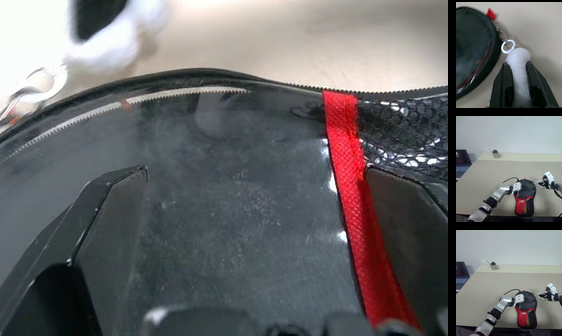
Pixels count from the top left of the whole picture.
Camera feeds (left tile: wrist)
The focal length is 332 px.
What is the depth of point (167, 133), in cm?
13.1
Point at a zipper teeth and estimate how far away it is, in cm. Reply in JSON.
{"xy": [131, 100], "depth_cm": 13.5}
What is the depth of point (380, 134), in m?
0.113
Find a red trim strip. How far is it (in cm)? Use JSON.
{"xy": [352, 174], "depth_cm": 10.9}
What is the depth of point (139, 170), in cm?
10.0
